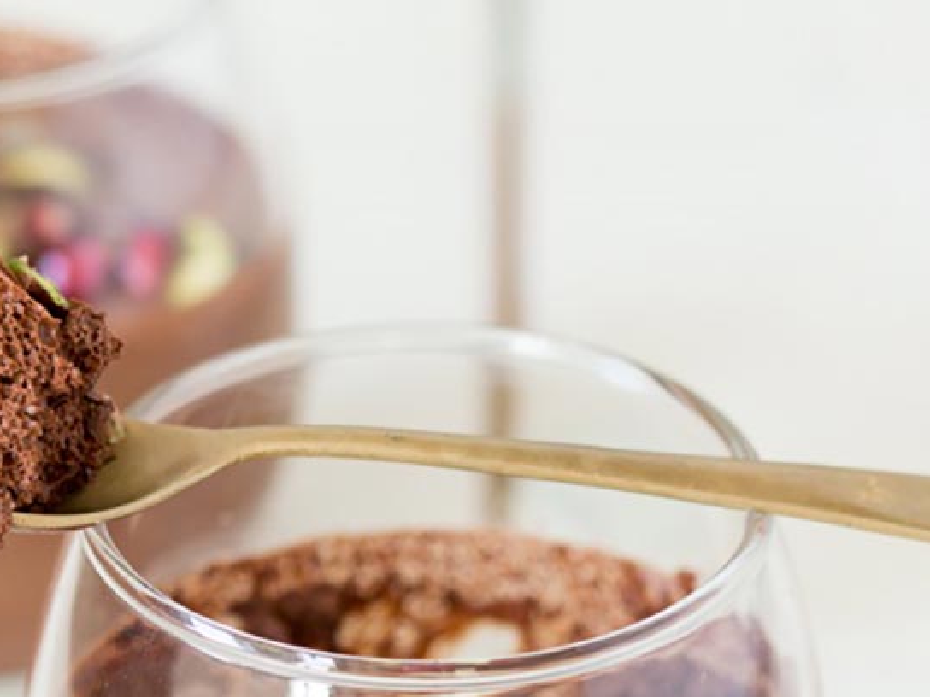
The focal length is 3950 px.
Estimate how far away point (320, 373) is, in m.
0.425
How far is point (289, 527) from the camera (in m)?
0.446
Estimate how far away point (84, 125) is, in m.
0.501
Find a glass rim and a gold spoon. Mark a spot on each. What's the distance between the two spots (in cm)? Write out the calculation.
Glass rim: at (394, 667), depth ≈ 36.7 cm
Gold spoon: at (611, 470), depth ≈ 37.7 cm
Gap across the image ≈ 2.8 cm
Depth gap = 37.7 - 36.7 = 1.0 cm
Distance = √(gap across the image² + depth gap²) = √(2.8² + 1.0²) = 3.0 cm
